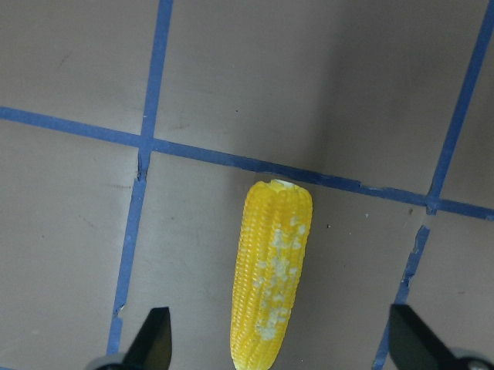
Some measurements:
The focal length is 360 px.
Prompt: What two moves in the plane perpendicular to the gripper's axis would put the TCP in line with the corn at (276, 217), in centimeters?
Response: Right 0.6 cm and up 2.5 cm

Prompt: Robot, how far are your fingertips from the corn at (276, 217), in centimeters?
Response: Roughly 9.6 cm

